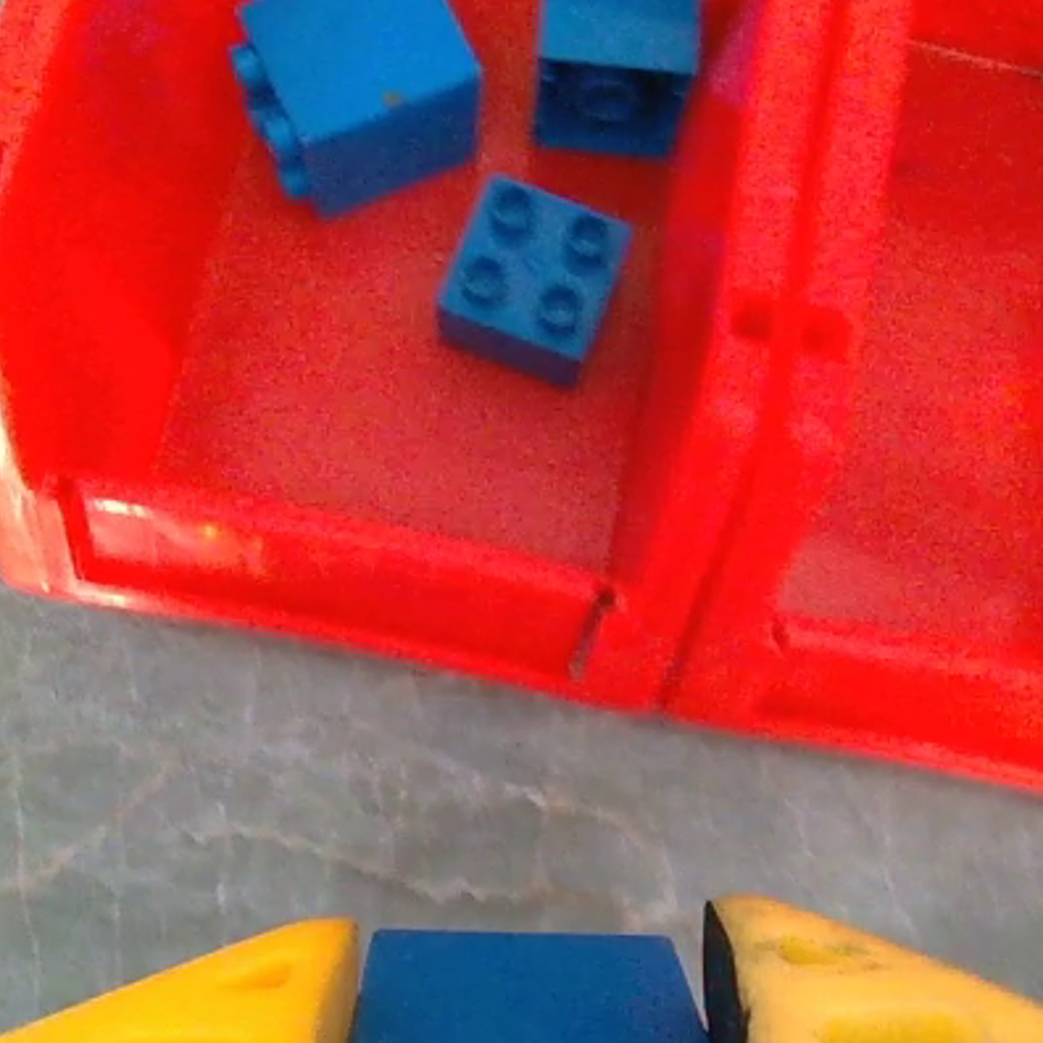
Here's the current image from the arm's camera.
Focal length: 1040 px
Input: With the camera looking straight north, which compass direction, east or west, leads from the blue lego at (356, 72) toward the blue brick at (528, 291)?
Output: east
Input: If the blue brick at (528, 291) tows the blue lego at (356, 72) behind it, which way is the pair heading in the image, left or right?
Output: right
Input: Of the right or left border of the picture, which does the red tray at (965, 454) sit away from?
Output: left
